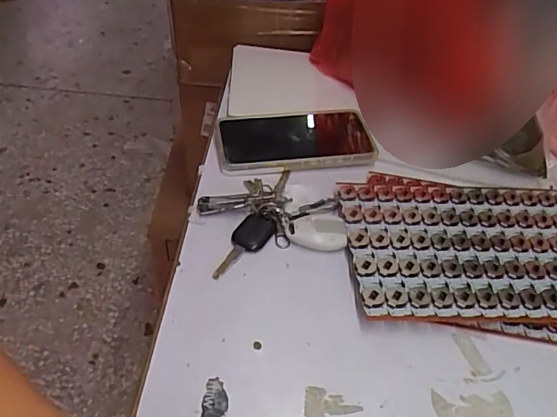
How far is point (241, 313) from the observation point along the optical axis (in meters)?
0.360

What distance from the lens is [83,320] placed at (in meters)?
1.211

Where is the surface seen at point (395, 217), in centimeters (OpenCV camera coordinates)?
(10.5, 0.8, 42.9)

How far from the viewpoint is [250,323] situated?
0.354m

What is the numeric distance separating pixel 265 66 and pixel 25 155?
53.30 inches

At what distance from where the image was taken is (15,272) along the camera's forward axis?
1.306m

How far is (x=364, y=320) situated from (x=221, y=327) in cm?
10.7

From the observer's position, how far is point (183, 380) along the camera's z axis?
1.048 feet

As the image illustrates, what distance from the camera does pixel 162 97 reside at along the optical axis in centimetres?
193.9

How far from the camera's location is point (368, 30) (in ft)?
2.008

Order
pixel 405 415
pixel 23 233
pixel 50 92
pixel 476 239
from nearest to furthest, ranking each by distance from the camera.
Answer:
1. pixel 405 415
2. pixel 476 239
3. pixel 23 233
4. pixel 50 92

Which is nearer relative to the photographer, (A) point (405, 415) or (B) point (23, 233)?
(A) point (405, 415)

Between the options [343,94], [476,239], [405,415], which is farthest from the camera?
[343,94]

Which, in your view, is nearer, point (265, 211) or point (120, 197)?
point (265, 211)

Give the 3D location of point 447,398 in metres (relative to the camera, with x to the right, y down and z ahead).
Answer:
(0.115, 0.129, 0.326)

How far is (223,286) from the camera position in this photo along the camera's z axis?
0.379 meters

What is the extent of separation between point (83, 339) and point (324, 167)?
36.53 inches

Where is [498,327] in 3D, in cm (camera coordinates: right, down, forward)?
(17.0, 9.2, 36.9)

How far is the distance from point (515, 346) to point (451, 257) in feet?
0.267

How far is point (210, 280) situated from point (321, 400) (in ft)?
0.417

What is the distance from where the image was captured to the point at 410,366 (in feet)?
1.115

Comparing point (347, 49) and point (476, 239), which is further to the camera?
point (347, 49)

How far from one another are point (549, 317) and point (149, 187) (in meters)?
1.390
